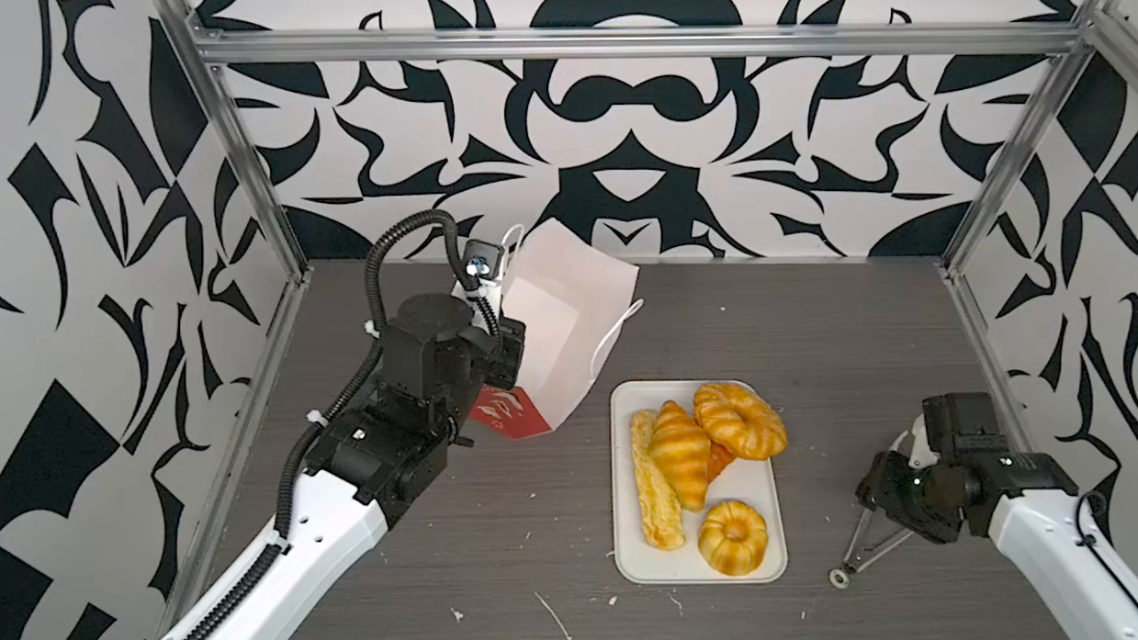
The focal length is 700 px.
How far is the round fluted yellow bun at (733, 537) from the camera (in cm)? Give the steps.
Actual span ≈ 9.1 cm
Endpoints: (708, 562), (758, 512)
Span in pixels = √((758 − 708)² + (562 − 512)²) = 71 px
Distance from the camera = focal length × actual span ÷ span in pixels = 700 × 9.1 ÷ 71 = 89.7 cm
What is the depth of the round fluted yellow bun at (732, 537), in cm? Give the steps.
Actual span ≈ 8.7 cm
Endpoints: (707, 511), (758, 563)
Span in pixels = √((758 − 707)² + (563 − 511)²) = 73 px
Distance from the camera = focal length × actual span ÷ span in pixels = 700 × 8.7 ÷ 73 = 83.4 cm
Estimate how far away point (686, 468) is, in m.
0.895
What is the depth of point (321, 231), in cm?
121.7
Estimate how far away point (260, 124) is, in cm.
105.8
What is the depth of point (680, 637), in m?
0.839
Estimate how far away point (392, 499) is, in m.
0.510
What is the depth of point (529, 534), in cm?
91.6
